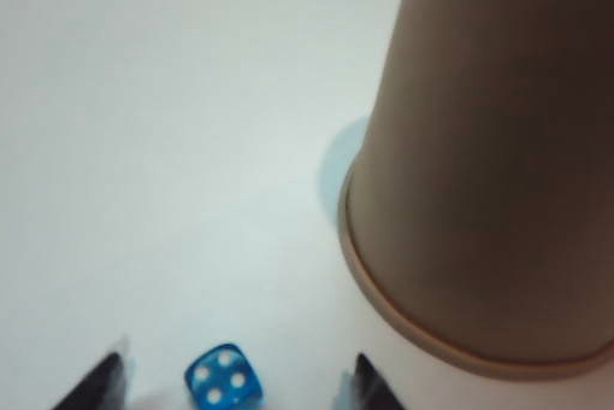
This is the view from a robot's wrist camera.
Tell me the distance from the camera to the blue die at (223, 382).
(a) 29 mm
(b) 53 mm
(c) 99 mm
(d) 183 mm
=> (c)
What left/right and up/down correction puts the blue die at (223, 382) dead ahead of the jaws (millimeters)? Roughly is fine.
=> 2 mm left; 4 mm down
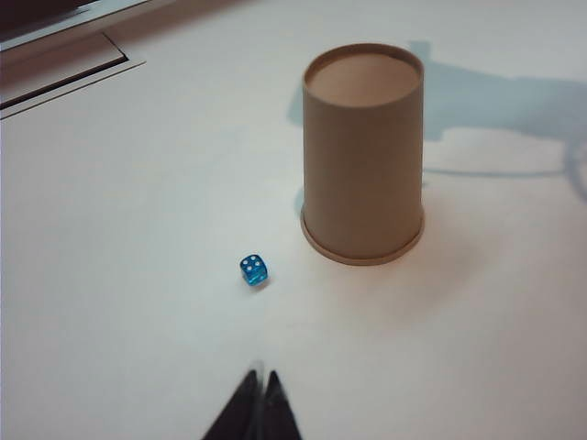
Tell me the distance from the camera to the blue die at (253, 268).
(a) 383 mm
(b) 219 mm
=> (b)
What left/right and up/down correction puts the tan paper cup at (363, 89) dead ahead of the jaws?
(a) 35 mm left; 42 mm down
(b) 35 mm left; 42 mm up
(c) 35 mm right; 42 mm down
(d) 35 mm right; 42 mm up
=> (d)
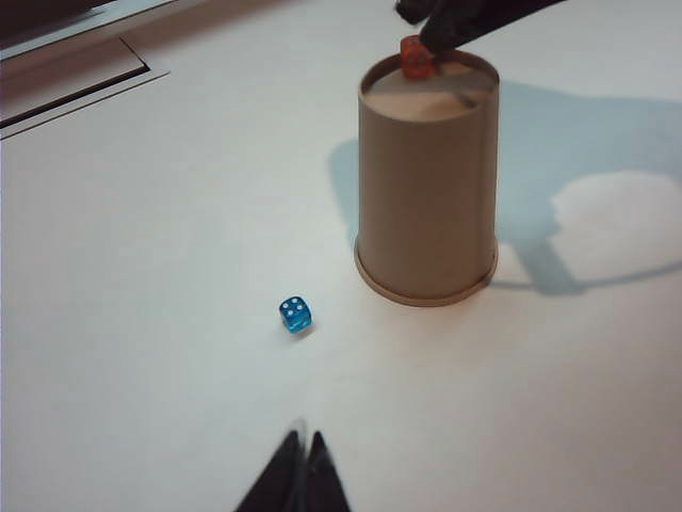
Tell me the distance from the camera to the blue die at (294, 312).
(a) 427 mm
(b) 836 mm
(c) 218 mm
(d) 1639 mm
=> (c)
